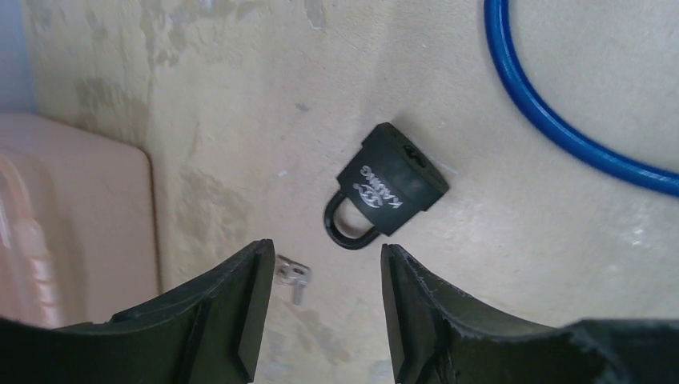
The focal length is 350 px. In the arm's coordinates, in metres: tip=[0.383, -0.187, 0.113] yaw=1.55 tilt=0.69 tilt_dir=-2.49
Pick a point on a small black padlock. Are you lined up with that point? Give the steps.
Small black padlock: at (392, 183)
Where the gripper would land if lowered straight down: (385, 202)
Offset right in the picture ≈ 0.004 m
Offset up in the picture ≈ 0.013 m
Picture right, in the arm's axes = (cos(yaw), sin(yaw)) = (cos(1.55), sin(1.55)) = (0.021, 1.000)
Picture up, in the arm's axes = (-sin(yaw), cos(yaw)) = (-1.000, 0.021)
Move = offset right × picture right + offset up × picture up = 0.004 × (0.021, 1.000) + 0.013 × (-1.000, 0.021) = (-0.013, 0.004) m
Goal = tip + move = (0.383, -0.187) + (-0.013, 0.004) = (0.370, -0.183) m
Distance to move = √((-0.013)² + 0.004²) = 0.014 m
Lined up (within 0.02 m)? 0.014 < 0.02, so yes
